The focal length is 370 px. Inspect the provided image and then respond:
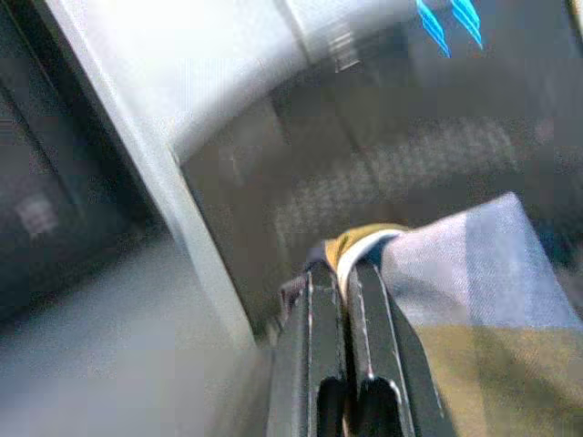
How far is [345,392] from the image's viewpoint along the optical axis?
0.070m

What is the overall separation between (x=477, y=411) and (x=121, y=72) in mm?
546

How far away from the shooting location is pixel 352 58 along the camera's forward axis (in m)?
0.353

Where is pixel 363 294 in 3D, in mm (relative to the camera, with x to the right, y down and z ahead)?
(15, 17, 84)

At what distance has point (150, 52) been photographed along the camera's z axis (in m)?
0.461

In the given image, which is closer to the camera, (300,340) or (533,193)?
(300,340)

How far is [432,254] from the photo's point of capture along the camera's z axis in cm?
10.0

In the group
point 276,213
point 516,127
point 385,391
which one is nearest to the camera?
point 385,391

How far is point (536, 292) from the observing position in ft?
0.282

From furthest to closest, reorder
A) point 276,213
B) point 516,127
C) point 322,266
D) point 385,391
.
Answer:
point 276,213, point 516,127, point 322,266, point 385,391

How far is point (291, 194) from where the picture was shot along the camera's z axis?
0.409 meters

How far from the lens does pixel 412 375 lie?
0.223 ft

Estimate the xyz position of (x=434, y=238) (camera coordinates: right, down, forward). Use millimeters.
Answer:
(38, 6, 101)

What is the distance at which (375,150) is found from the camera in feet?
1.246

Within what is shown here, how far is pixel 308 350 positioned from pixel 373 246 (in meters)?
0.042

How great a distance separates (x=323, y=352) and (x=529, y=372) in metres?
0.049

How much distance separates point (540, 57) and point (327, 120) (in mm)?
196

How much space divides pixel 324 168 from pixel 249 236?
0.118 m

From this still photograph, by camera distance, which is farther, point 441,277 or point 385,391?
point 441,277

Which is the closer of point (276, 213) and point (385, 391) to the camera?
point (385, 391)

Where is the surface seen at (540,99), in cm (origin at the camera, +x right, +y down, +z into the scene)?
(22.2, -10.8, 33.5)

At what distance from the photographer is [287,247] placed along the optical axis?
1.390 feet

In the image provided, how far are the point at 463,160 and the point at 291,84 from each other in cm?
18.9
